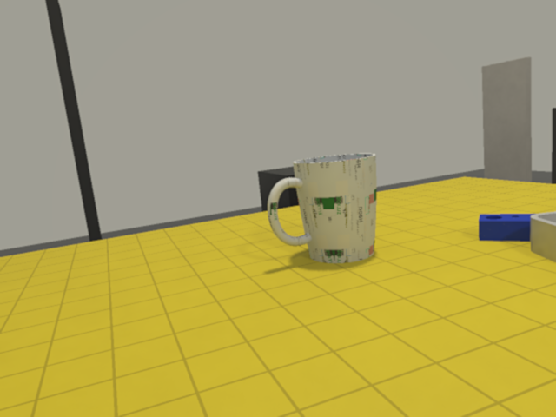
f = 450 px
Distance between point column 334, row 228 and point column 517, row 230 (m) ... 0.196
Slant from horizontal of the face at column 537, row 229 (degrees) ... 90
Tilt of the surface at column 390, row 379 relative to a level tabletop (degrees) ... 0
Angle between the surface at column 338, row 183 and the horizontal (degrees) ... 88
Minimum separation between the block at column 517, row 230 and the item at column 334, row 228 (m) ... 0.112
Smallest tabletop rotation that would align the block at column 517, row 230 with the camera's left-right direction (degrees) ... 26
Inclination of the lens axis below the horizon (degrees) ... 10
